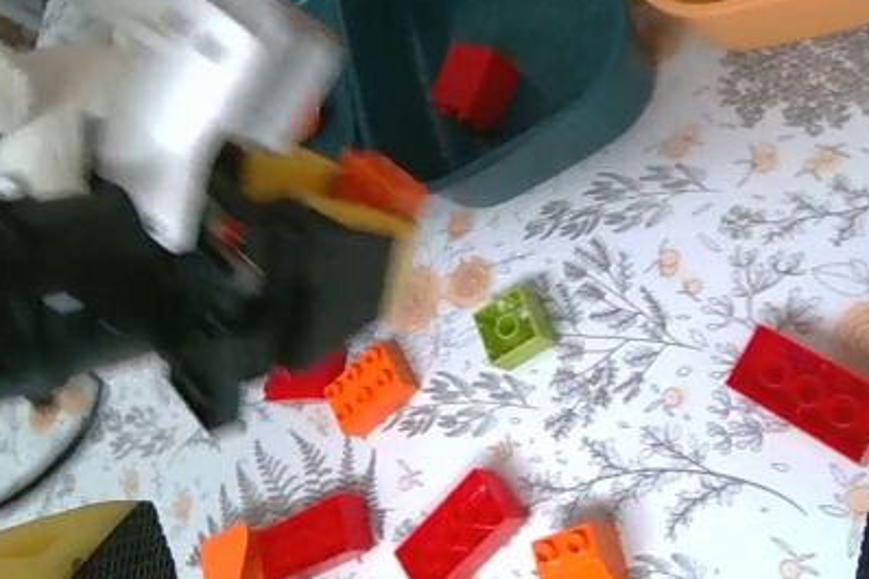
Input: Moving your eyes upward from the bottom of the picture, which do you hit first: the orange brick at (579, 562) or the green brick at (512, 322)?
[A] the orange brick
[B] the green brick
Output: [A] the orange brick
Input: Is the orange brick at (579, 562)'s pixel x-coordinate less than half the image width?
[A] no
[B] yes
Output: [A] no
